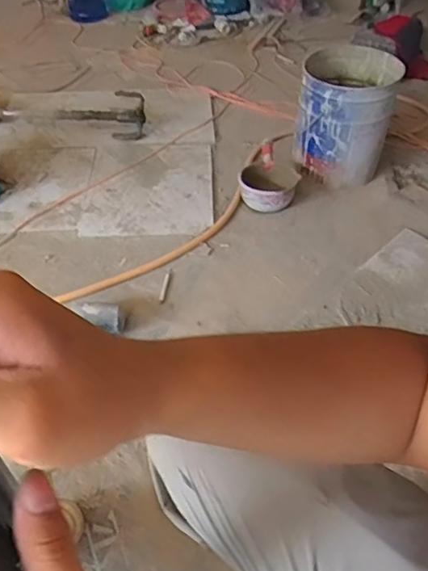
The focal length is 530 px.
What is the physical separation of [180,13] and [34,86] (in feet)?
2.986

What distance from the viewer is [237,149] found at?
178.0cm

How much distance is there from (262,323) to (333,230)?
15.52 inches

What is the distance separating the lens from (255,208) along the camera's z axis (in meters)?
1.526

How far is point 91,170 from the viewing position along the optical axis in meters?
1.678

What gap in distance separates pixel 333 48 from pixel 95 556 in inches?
56.06

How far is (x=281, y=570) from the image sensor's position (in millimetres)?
503

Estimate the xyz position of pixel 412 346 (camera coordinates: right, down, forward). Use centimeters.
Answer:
(13.9, 4.3, 37.1)

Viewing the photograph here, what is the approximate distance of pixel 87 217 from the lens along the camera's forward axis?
151.1 cm

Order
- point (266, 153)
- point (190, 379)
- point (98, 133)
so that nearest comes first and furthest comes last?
point (190, 379) < point (266, 153) < point (98, 133)

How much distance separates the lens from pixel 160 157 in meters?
1.737

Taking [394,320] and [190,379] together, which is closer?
[190,379]

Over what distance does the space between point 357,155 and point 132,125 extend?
754 millimetres

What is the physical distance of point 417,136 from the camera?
1834 millimetres

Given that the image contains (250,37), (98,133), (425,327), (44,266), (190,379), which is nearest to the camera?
(190,379)

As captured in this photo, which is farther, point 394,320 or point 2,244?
point 2,244

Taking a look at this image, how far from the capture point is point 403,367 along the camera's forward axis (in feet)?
1.131

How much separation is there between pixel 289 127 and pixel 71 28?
4.335 ft

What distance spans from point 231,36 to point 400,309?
5.523 feet

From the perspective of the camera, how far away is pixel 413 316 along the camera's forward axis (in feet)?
4.169

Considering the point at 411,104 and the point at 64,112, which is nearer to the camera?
the point at 64,112

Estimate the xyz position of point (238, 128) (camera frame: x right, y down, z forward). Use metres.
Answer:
(0.085, -0.549, 1.846)

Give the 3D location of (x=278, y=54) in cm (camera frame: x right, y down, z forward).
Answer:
(27.6, -99.5, 229.0)
